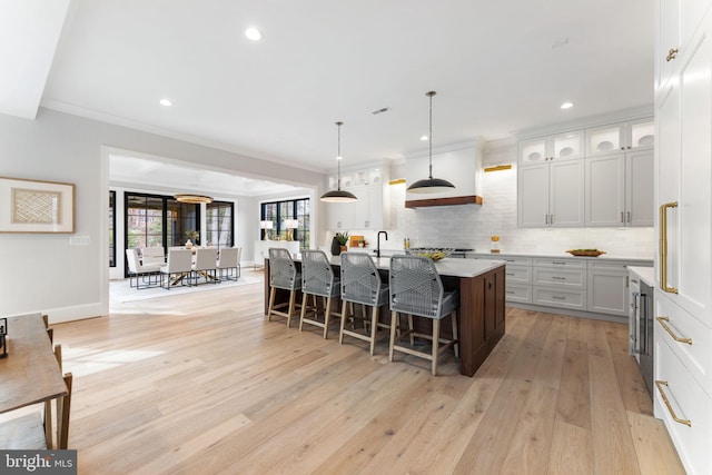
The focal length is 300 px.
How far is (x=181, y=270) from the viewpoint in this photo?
646 cm

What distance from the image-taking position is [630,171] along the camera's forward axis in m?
3.96

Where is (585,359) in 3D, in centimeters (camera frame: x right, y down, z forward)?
(210, 112, 278)

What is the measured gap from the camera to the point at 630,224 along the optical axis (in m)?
3.95

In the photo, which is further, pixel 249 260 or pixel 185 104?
pixel 249 260

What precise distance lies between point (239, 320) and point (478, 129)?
4458mm

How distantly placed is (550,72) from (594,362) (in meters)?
2.79

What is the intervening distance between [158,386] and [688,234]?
131 inches

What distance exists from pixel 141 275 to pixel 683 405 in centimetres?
982

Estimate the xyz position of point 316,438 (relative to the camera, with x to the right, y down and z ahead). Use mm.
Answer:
(-222, 1131, 1707)

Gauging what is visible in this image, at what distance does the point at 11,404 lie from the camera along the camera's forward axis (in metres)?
0.96

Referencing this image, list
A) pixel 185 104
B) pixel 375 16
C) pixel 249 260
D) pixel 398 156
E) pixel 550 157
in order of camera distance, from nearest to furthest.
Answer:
pixel 375 16 < pixel 185 104 < pixel 550 157 < pixel 398 156 < pixel 249 260

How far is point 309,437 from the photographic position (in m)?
1.72

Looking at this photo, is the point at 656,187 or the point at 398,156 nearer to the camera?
the point at 656,187

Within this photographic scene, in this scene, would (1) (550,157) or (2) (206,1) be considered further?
(1) (550,157)

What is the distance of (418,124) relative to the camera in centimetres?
444

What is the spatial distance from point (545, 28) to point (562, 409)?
2.80m

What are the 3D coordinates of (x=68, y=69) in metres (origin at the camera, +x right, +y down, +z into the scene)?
(-2.81, -1.64, 2.97)

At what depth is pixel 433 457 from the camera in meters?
1.57

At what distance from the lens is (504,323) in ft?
11.5

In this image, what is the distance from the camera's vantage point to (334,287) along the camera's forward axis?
131 inches

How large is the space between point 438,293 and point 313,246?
5222mm

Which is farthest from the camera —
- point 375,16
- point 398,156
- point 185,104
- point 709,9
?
point 398,156
